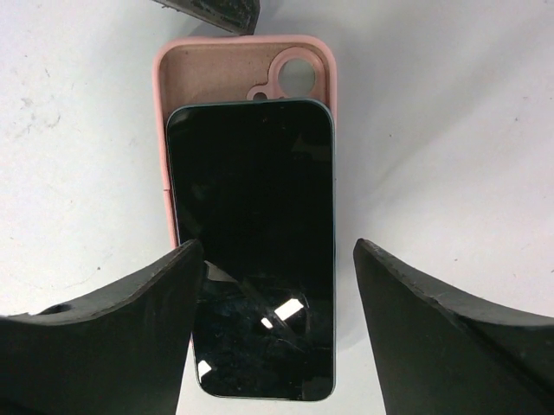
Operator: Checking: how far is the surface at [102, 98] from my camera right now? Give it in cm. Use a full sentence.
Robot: The camera is separated from the surface at [102, 98] by 15.7 cm.
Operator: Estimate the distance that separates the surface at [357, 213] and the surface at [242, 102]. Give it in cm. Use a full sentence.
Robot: The real-world distance between the surface at [357, 213] and the surface at [242, 102] is approximately 7.7 cm.
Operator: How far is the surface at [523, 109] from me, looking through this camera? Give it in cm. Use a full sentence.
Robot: The surface at [523, 109] sits 15.4 cm from the camera.
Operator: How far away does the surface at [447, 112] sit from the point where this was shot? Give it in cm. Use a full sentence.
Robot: The surface at [447, 112] is at a depth of 15.5 cm.
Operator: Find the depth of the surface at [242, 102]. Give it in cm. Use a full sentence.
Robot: The surface at [242, 102] sits 13.8 cm from the camera.
